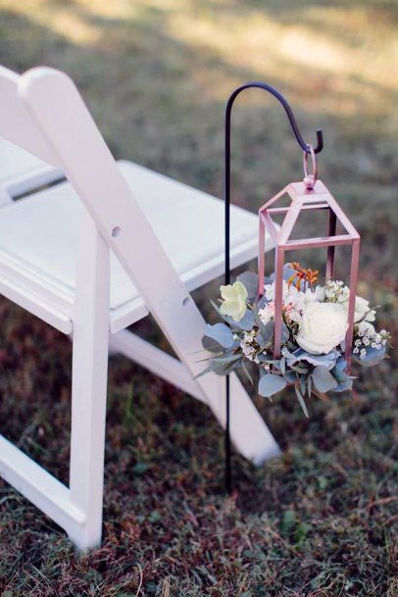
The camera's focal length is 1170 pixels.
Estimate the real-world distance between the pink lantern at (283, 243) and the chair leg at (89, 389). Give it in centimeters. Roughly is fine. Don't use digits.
Forty-seven centimetres.
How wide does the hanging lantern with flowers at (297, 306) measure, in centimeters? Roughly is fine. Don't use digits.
Thirty centimetres.
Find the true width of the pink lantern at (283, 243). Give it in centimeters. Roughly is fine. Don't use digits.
Seventeen centimetres.
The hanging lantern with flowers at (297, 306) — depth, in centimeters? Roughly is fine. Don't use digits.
Two hundred five centimetres.
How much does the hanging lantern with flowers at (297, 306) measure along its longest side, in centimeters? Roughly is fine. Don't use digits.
Forty-three centimetres.
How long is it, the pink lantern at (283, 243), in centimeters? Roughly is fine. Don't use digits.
Thirty-eight centimetres.
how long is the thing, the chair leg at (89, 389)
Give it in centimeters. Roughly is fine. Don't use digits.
Sixty-one centimetres.
